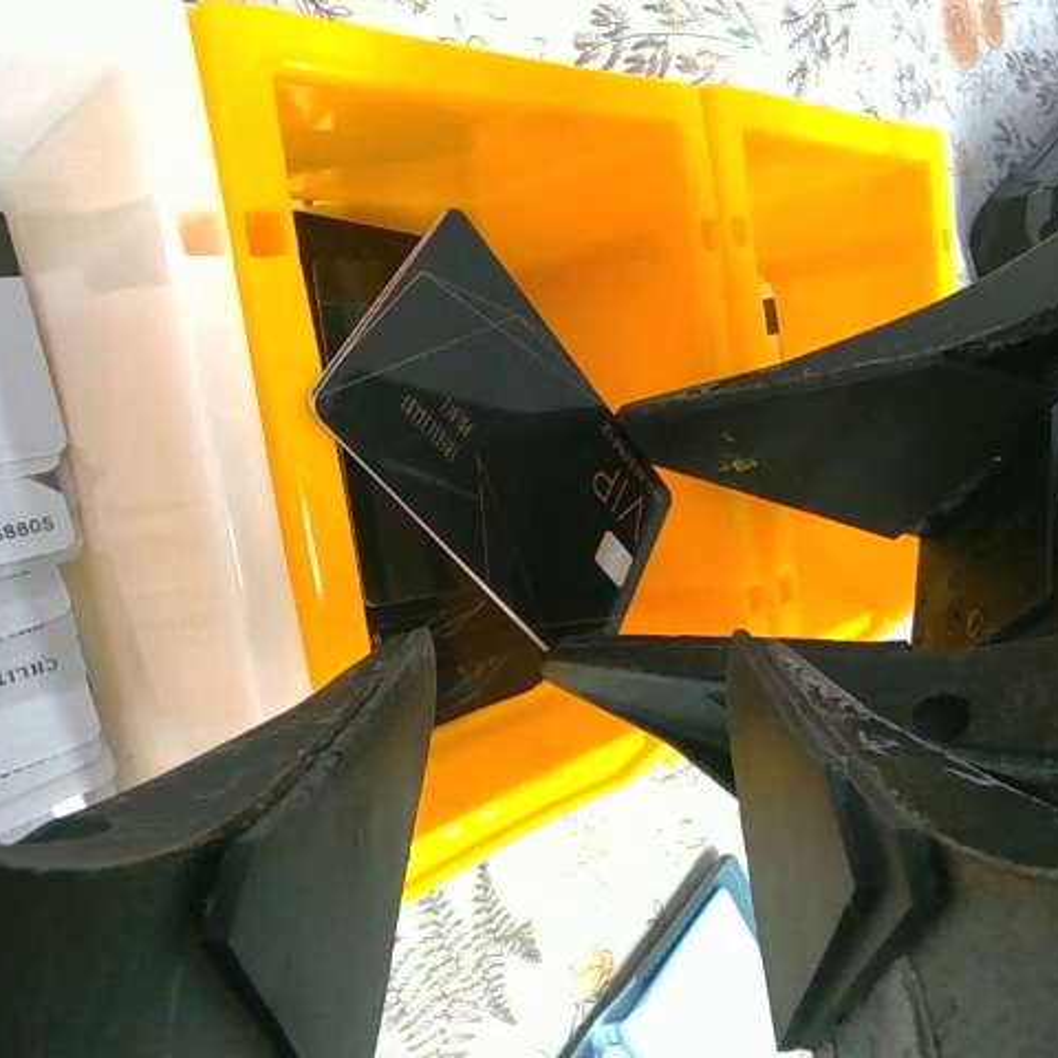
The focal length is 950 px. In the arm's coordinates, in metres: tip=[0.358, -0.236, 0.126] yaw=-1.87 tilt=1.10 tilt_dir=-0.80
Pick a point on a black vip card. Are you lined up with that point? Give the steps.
Black vip card: at (461, 408)
Spot straight below the gripper: (268, 622)
Gap right in the image ≈ -0.001 m
Gap up in the image ≈ 0.043 m
Image right, in the arm's axes = (cos(yaw), sin(yaw)) = (cos(-1.87), sin(-1.87)) = (-0.295, -0.956)
Image up, in the arm's axes = (-sin(yaw), cos(yaw)) = (0.956, -0.295)
Move = gap right × image right + gap up × image up = -0.001 × (-0.295, -0.956) + 0.043 × (0.956, -0.295) = (0.041, -0.012) m
Goal = tip + move = (0.358, -0.236) + (0.041, -0.012) = (0.399, -0.248) m
Length of the move = √(0.041² + (-0.012)²) = 0.043 m
Lined up (within 0.02 m)? 0.043 ≥ 0.02, so no
